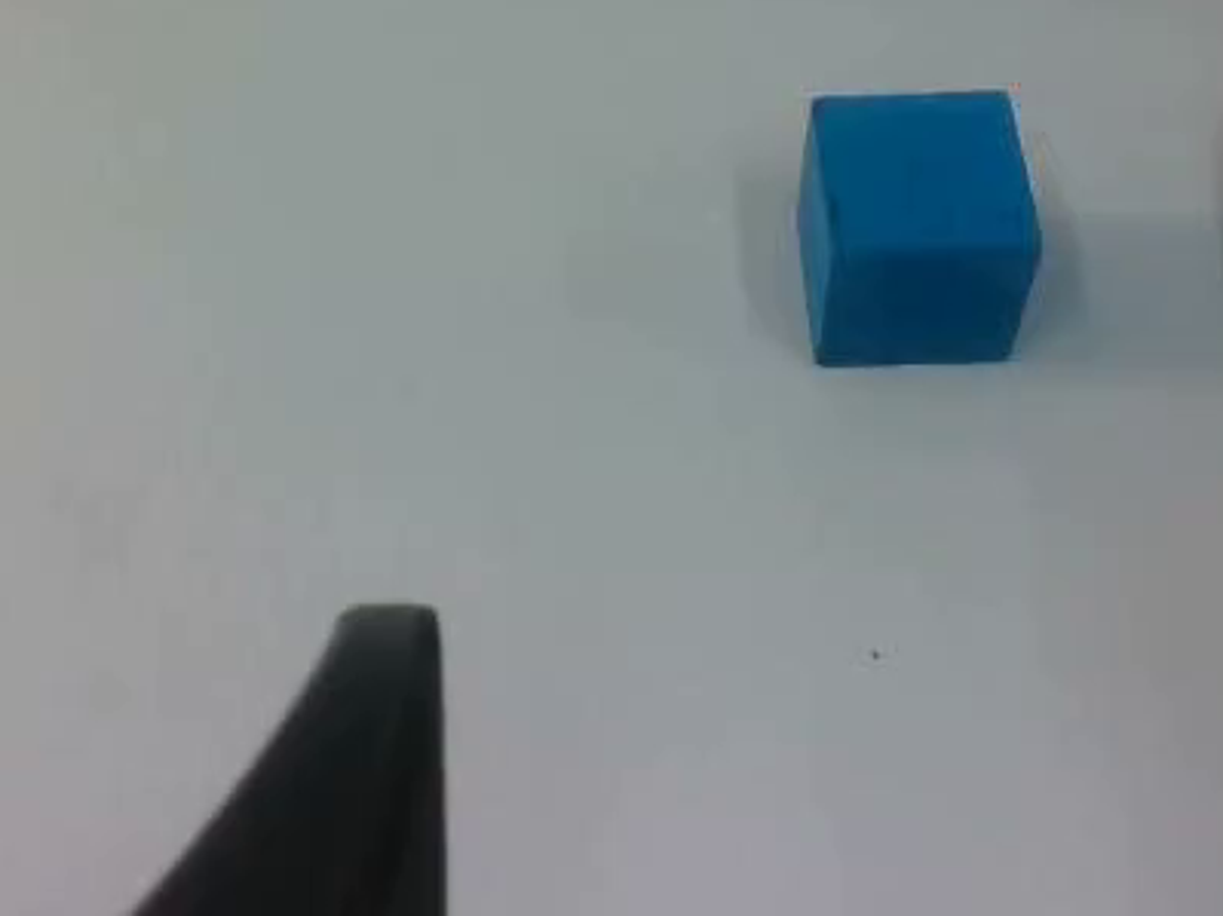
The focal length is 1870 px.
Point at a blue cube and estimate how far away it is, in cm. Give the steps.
Position in the image: (921, 225)
Edge pixels: (915, 97), (923, 364)
Size in the image = sqrt((923 - 915)^2 + (364 - 97)^2) = 267 px
True size ≈ 6.7 cm
Distance from the camera = focal length * true size / size in the image = 1870 * 6.7 / 267 = 46.9 cm
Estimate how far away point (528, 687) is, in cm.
42.4
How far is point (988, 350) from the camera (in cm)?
47.0
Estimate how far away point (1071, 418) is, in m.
0.463
